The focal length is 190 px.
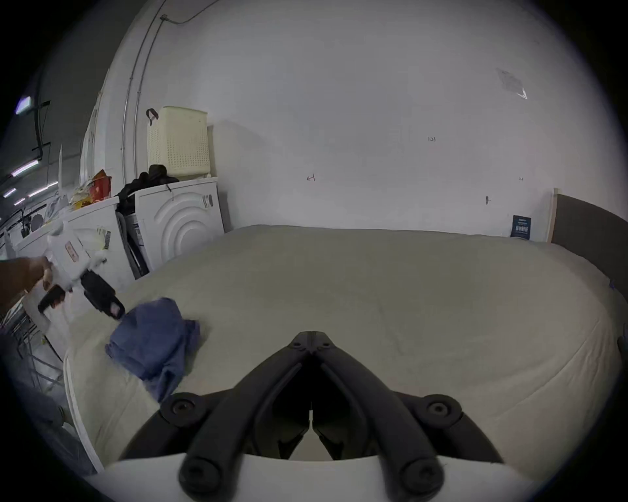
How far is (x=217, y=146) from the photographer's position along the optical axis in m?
1.06

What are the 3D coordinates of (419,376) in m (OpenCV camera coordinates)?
(0.137, 0.163, 0.181)

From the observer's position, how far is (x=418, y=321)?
0.911ft

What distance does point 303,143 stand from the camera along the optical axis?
2.932ft

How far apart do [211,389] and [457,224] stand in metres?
1.12

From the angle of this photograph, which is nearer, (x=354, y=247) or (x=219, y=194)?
(x=354, y=247)

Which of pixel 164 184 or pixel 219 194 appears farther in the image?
pixel 219 194

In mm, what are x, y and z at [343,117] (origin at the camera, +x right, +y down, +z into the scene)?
(151, -678, 778)

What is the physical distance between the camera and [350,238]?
76.4cm

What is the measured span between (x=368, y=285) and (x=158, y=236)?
911mm

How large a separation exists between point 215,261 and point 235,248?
13.0cm

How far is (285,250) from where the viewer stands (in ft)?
2.16

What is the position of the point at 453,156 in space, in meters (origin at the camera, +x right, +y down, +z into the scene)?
(0.689, -0.469, 0.671)

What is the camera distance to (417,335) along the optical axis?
24.8 cm

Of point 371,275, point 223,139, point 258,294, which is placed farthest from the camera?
point 223,139

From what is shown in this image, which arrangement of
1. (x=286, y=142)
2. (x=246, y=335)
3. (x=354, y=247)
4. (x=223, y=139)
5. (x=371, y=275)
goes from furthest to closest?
(x=223, y=139)
(x=286, y=142)
(x=354, y=247)
(x=371, y=275)
(x=246, y=335)

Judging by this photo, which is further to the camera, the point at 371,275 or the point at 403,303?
the point at 371,275

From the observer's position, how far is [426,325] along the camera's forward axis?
263 mm

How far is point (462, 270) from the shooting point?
0.41 meters

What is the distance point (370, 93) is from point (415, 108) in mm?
238

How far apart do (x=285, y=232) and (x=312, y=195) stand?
10.48 inches

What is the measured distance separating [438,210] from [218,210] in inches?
50.04

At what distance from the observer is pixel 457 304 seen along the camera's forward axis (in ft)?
0.96
